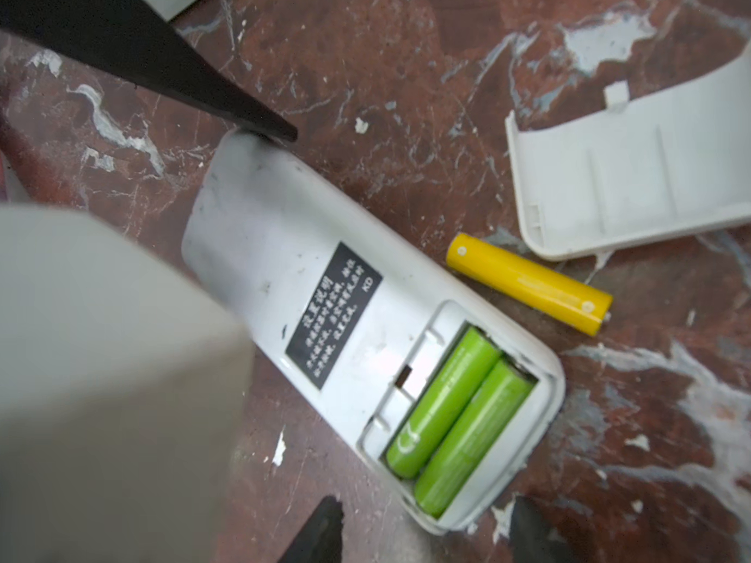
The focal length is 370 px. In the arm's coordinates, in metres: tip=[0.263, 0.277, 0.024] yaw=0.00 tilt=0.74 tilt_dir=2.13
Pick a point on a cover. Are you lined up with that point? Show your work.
Cover: pixel (659, 161)
Where the gripper would land, going straight down: (420, 512)
Error right in the image ≈ 0.060 m
Error up in the image ≈ 0.081 m
Image right, in the arm's axes = (cos(yaw), sin(yaw)) = (cos(0.00), sin(0.00)) = (1.000, 0.000)
Image up, in the arm's axes = (-sin(yaw), cos(yaw)) = (0.000, 1.000)
Move = error right * image right + error up * image up = 0.060 * (1.000, 0.000) + 0.081 * (0.000, 1.000) = (0.060, 0.081) m
New position = tip + move = (0.263, 0.277) + (0.060, 0.081) = (0.323, 0.358) m
Length of the move = sqrt(0.060^2 + 0.081^2) = 0.101 m
Lined up (within 0.02 m)? 0.101 >= 0.02, so no
